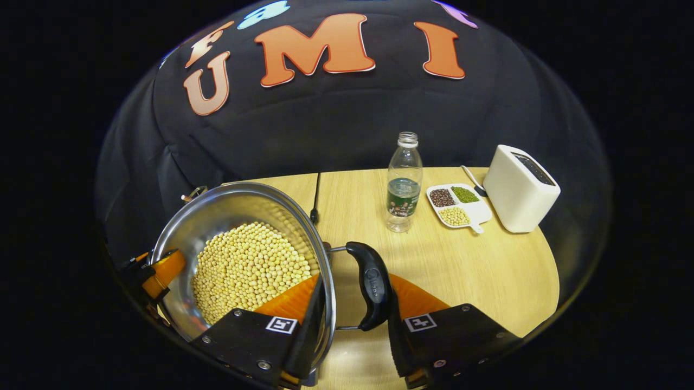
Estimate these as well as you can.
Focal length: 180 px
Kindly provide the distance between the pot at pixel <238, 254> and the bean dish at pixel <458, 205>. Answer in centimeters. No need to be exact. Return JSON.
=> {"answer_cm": 46}
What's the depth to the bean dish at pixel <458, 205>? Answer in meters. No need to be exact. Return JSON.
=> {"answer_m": 0.37}
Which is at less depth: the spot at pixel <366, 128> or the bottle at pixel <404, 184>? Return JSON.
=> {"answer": "bottle at pixel <404, 184>"}
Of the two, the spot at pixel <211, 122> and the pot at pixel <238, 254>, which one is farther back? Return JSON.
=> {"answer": "spot at pixel <211, 122>"}
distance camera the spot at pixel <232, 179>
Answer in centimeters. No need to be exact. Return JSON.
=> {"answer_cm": 59}
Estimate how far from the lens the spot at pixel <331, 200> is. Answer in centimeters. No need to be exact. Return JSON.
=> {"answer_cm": 46}
